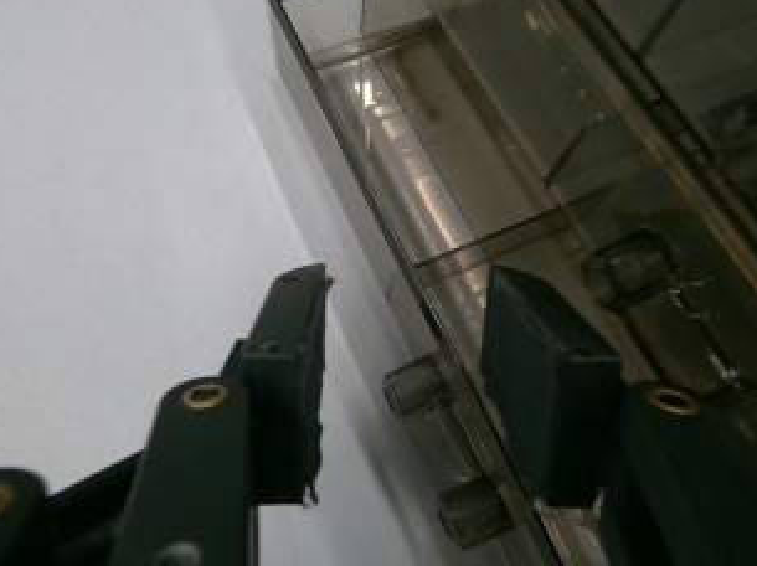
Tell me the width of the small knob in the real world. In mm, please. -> 11
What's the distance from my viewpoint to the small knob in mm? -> 105
